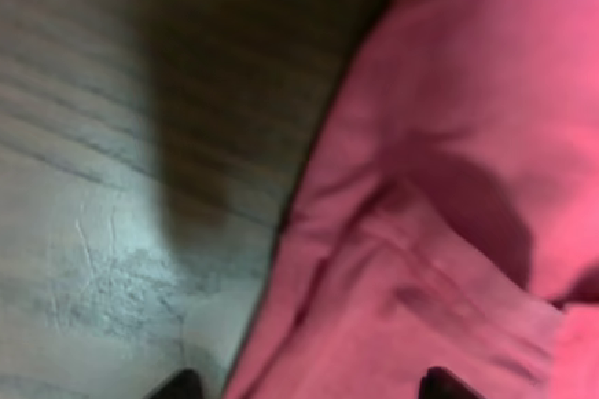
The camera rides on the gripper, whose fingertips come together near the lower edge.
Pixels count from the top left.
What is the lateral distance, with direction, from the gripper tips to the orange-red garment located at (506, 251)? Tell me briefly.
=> Should be 6.6 centimeters right.
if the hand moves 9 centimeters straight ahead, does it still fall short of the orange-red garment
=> no
